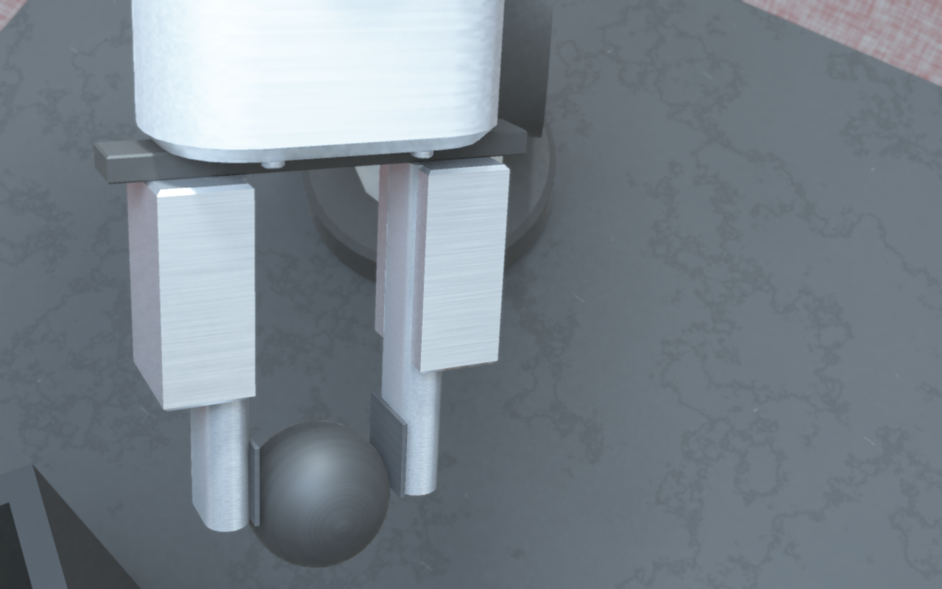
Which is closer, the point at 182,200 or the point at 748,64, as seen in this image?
the point at 182,200

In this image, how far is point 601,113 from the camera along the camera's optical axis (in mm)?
807

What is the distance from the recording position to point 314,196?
2.427ft

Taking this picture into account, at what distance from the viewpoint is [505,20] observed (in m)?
0.59

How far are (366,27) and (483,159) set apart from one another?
0.05m

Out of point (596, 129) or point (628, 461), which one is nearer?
point (628, 461)

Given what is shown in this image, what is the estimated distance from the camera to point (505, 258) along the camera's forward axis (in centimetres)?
74.1

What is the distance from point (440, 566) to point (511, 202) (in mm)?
201

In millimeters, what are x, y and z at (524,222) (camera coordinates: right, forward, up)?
(29, 734, 39)

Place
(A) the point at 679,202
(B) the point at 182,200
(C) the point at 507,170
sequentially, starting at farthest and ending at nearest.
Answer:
(A) the point at 679,202, (C) the point at 507,170, (B) the point at 182,200

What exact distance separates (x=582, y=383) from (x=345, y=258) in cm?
14.9

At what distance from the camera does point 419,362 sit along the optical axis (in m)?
0.31

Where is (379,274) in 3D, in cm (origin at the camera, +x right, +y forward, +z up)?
(-2.3, 33.0, 0.5)

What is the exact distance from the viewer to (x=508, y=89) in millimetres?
602

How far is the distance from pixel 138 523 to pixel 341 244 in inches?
7.20

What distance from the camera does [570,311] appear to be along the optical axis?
0.75 meters

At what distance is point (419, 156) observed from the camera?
11.40 inches

